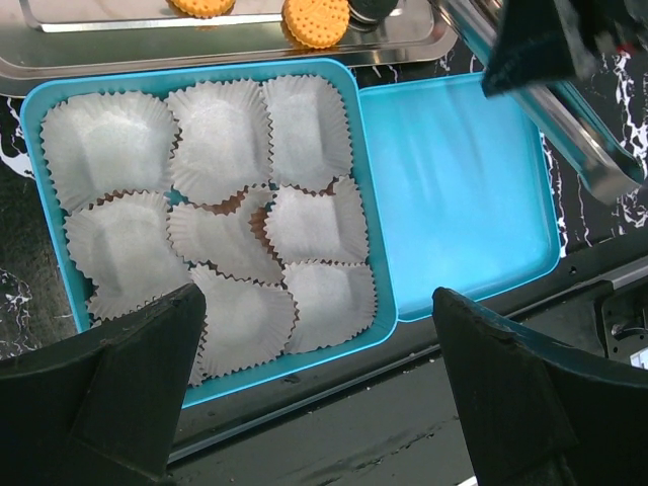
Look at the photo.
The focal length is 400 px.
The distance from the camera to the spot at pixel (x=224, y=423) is 11.5 in.
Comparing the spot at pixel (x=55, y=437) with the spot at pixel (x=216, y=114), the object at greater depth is the spot at pixel (x=216, y=114).
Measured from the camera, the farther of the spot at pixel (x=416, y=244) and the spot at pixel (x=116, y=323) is the spot at pixel (x=416, y=244).
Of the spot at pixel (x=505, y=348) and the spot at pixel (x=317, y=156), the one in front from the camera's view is the spot at pixel (x=505, y=348).
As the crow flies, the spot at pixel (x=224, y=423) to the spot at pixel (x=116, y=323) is 8.8 in.
